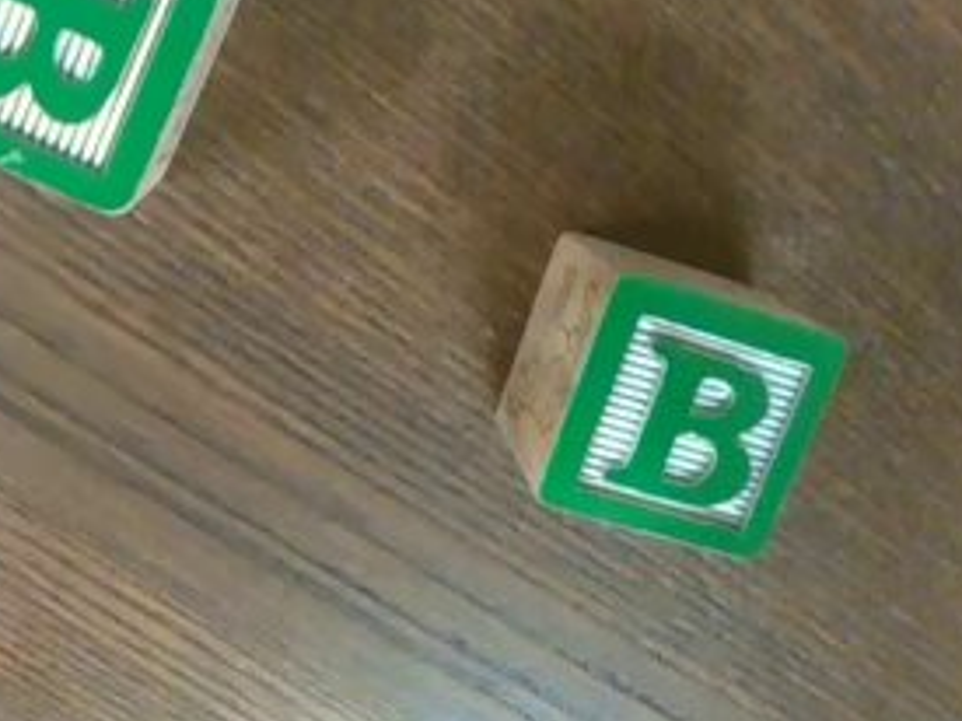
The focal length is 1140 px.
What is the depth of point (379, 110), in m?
0.15
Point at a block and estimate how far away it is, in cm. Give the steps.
Pixel: (669, 383)
Edge pixels: (520, 355), (806, 450)
Span in pixels = √((806 − 520)² + (450 − 355)²) = 301 px
True span ≈ 3.8 cm
Distance from the camera = focal length × true span / span in pixels = 1140 × 3.8 / 301 = 14.4 cm
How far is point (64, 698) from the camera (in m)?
0.17
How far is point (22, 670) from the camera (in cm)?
17.1
